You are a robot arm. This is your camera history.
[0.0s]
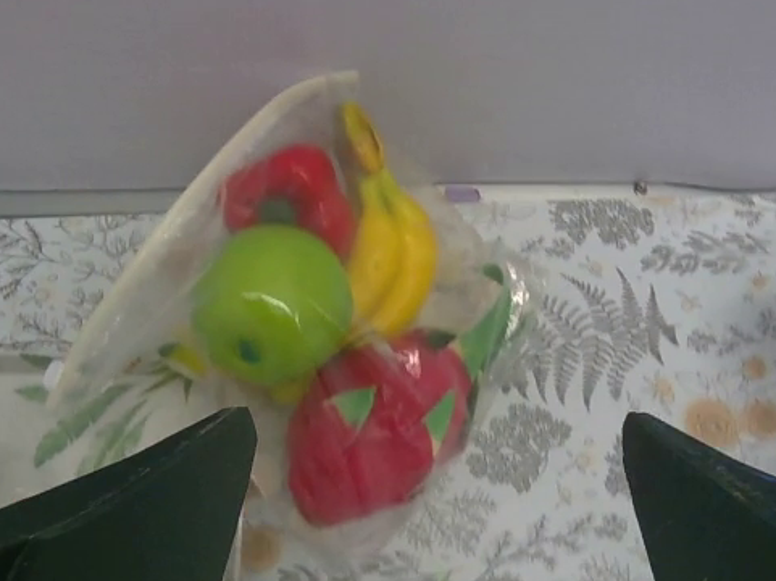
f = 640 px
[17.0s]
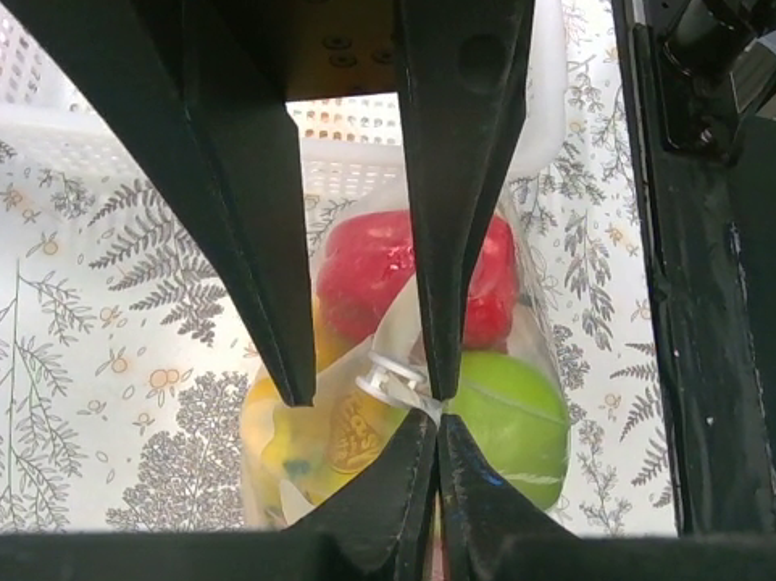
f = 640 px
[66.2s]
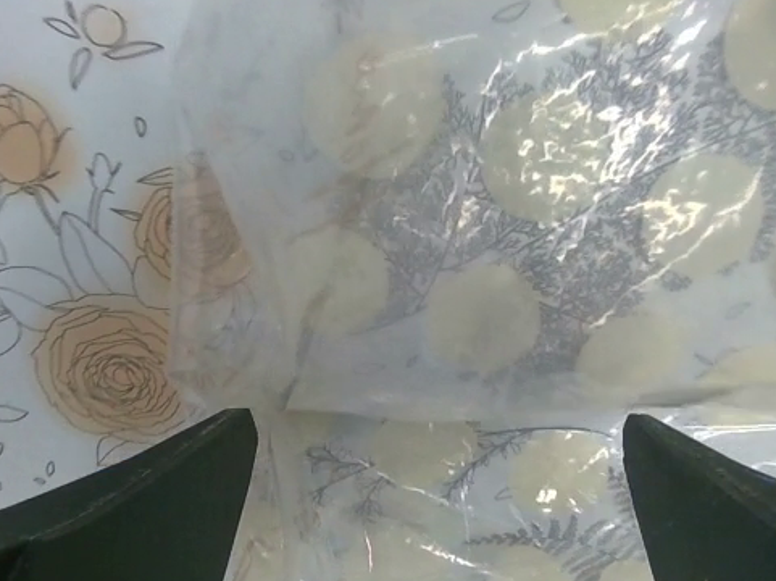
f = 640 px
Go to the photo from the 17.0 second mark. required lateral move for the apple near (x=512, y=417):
Right
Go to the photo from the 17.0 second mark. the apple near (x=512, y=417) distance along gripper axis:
1.9 inches
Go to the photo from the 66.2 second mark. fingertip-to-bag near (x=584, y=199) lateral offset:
Right 1.4 inches
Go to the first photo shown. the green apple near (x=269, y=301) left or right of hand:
Left
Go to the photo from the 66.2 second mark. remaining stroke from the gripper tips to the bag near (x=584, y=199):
1.7 inches
